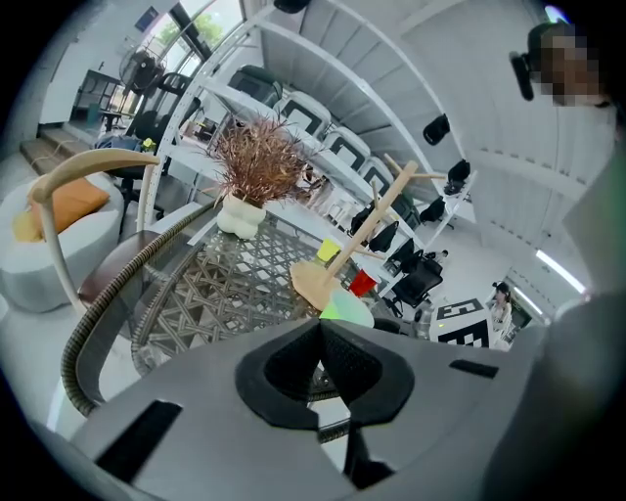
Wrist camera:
<question>distance camera point [403, 126]
(in m)</question>
<answer>Roughly 0.635 metres.</answer>
<question>Tell me the distance from the camera to point [254, 329]. (in m)</question>
<answer>Approximately 0.177 metres.</answer>
<question>Between point [183, 298] and point [254, 329], what's the distance, in m?</question>
<answer>Close to 0.100 metres.</answer>
<question>Which is farther out, point [364, 159] or point [183, 298]?</question>
<answer>Point [364, 159] is further away.</answer>
